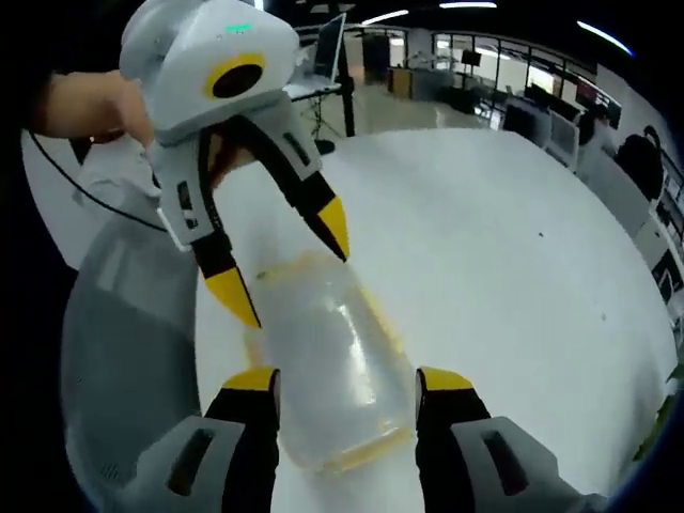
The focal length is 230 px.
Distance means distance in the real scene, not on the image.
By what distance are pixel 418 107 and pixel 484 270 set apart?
4.361 m

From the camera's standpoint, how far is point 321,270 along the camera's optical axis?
29.9 cm

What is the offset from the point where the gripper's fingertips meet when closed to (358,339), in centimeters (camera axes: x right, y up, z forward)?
(0.3, -2.8, 11.2)

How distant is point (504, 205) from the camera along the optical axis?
0.362 metres

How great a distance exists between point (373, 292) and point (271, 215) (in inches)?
9.12

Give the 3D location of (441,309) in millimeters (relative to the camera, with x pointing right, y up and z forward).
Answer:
(115, -55, 251)

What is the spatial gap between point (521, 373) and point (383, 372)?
0.172 metres

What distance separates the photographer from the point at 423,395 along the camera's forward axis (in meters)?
0.080

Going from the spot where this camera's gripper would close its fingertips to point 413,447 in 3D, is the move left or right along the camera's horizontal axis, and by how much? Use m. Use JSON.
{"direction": "right", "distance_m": 0.055}

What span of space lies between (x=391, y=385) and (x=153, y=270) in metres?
0.362

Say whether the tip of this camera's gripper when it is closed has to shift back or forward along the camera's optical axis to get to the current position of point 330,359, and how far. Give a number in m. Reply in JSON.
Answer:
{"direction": "forward", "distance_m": 0.099}

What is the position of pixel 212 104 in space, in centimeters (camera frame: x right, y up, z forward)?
(-6.3, 7.5, 7.3)

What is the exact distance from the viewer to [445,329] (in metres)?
0.234

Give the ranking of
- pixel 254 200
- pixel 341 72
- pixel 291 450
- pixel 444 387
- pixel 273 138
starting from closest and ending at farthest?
pixel 444 387
pixel 273 138
pixel 291 450
pixel 254 200
pixel 341 72

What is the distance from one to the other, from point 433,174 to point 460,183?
2.39 inches

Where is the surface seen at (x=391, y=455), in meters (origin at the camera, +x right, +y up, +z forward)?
(0.044, -0.187, 0.157)

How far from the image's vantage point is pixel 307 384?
0.695ft

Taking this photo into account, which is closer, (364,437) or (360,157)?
(364,437)

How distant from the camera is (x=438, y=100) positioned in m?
3.553

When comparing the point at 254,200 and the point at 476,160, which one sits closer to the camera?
the point at 254,200

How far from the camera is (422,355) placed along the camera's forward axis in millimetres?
220

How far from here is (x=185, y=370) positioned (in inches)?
9.03

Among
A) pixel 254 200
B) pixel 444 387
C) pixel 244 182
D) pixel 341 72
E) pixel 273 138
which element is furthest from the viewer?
pixel 341 72

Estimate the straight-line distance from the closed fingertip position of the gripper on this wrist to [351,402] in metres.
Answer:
0.109

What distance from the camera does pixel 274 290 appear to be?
0.940 ft

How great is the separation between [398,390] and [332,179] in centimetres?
39.3

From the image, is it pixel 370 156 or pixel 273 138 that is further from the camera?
pixel 370 156
